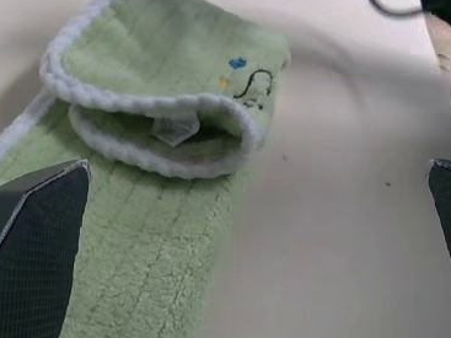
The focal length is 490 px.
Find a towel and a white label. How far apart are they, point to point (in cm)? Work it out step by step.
Towel: at (160, 80), depth ≈ 25.5 cm
White label: at (177, 129), depth ≈ 22.0 cm
Offset in the image plane ≈ 2.9 cm
Depth offset = 25.5 - 22.0 = 3.5 cm
Straight-line distance = sqrt(offset in the image plane^2 + depth offset^2) = sqrt(2.9^2 + 3.5^2) = 4.5 cm
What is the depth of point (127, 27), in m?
0.27
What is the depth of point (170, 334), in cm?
16.4
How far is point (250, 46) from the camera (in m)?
0.30
